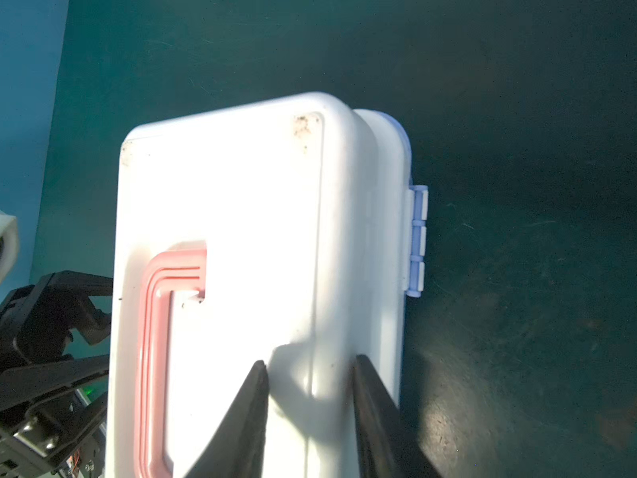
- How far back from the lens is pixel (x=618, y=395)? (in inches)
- 6.0 inches
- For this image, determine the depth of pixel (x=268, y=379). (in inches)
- 3.7 inches
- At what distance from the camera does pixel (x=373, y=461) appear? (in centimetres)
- 7.4 centimetres
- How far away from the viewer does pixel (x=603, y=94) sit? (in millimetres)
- 151 millimetres
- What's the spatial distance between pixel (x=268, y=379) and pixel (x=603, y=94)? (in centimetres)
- 21.7 centimetres
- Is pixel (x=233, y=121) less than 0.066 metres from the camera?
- No
